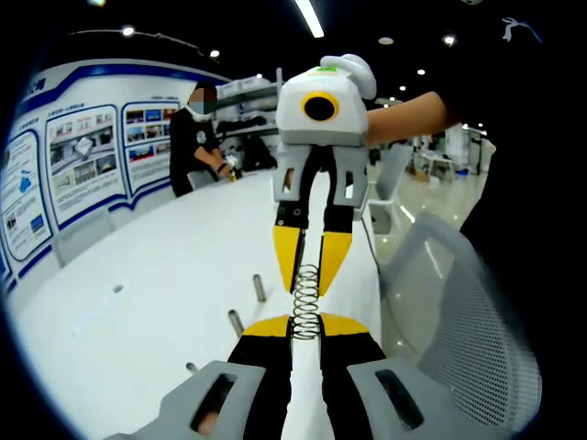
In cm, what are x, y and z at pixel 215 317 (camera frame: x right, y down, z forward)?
(-14.6, 16.3, 29.3)

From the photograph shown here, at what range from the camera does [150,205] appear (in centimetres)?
189.6

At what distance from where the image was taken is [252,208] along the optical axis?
811 millimetres

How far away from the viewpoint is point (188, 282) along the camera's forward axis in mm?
377

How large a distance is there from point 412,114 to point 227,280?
472 millimetres

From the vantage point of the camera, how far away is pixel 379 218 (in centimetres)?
118.4

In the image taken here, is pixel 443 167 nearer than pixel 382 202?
No

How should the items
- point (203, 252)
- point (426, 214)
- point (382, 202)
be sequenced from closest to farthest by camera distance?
point (426, 214) < point (203, 252) < point (382, 202)

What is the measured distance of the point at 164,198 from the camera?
6.906 ft

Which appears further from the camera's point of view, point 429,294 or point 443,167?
point 443,167

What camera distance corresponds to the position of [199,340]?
0.244 m

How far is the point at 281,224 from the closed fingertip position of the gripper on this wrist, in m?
0.067

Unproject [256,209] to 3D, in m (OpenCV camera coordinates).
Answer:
(-0.176, -0.064, 0.789)

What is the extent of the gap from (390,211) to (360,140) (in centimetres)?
111.9

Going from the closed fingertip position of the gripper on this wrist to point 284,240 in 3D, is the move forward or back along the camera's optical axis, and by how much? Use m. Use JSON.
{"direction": "forward", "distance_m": 0.024}

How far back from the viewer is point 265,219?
2.253 feet

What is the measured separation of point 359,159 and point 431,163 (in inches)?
201.17

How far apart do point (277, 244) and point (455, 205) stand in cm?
346.3

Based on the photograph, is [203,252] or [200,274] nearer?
[200,274]

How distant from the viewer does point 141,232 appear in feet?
2.146

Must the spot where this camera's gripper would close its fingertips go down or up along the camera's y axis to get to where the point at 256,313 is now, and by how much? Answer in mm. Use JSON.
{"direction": "down", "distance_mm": 94}

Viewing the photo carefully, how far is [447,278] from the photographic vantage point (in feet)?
0.697

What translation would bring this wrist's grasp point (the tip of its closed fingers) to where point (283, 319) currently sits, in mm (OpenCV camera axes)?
(-11, -8, -21)

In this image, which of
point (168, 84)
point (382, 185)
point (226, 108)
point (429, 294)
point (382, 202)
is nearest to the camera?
point (429, 294)

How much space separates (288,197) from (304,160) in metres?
0.038

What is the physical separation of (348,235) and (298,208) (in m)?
0.043

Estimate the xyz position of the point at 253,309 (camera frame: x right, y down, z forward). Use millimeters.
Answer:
(-80, 149, 314)
